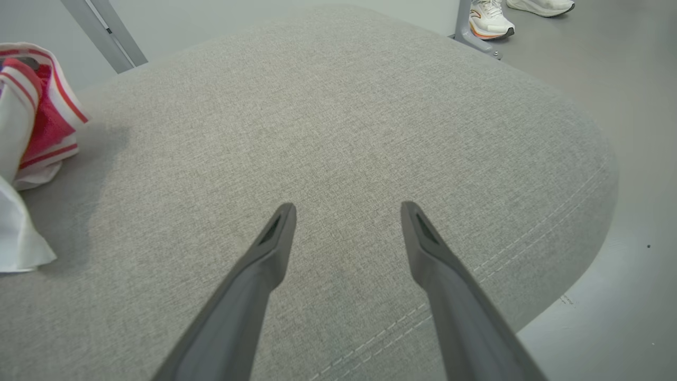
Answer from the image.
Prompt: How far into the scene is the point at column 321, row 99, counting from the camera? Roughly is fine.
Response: 23 cm.

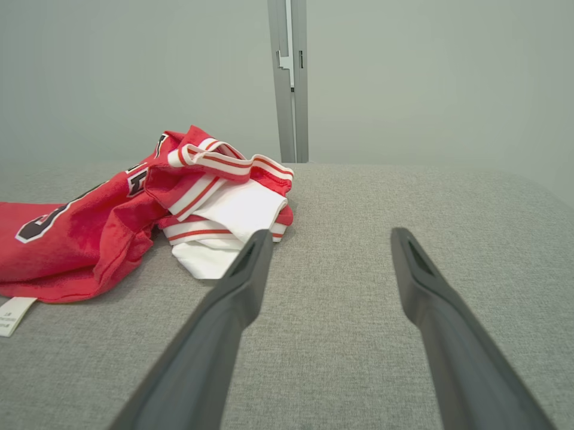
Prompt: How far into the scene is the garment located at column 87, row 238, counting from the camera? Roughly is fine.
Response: 25 cm.

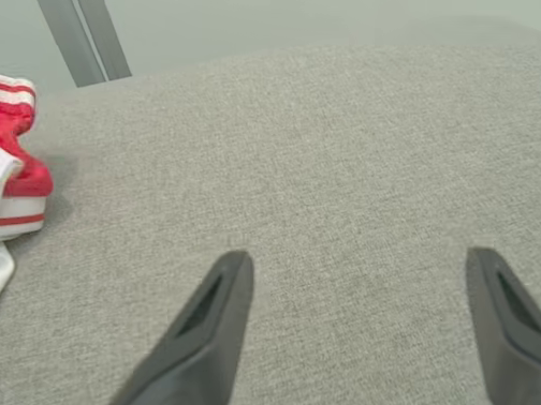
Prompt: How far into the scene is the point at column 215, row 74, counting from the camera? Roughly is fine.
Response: 43 cm.

